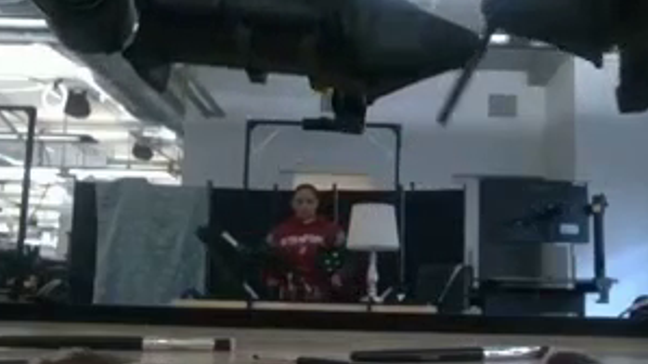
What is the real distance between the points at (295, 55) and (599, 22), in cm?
18.8
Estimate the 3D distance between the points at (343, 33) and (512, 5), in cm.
10.5
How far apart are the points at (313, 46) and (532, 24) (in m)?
0.14
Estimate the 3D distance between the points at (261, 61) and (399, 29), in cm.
8.9
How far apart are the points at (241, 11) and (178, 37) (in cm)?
4.4
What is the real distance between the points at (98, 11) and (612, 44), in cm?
31.5
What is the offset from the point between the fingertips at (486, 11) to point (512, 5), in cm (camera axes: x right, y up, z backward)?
1.3, -0.3, 2.3
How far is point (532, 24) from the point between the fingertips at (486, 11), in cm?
3.1
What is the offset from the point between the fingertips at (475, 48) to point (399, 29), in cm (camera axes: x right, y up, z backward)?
-4.8, 0.8, 1.4
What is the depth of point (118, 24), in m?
0.44
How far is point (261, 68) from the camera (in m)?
0.45
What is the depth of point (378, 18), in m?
0.43
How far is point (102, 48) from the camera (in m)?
0.46
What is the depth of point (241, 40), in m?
0.43
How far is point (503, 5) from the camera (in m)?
0.44
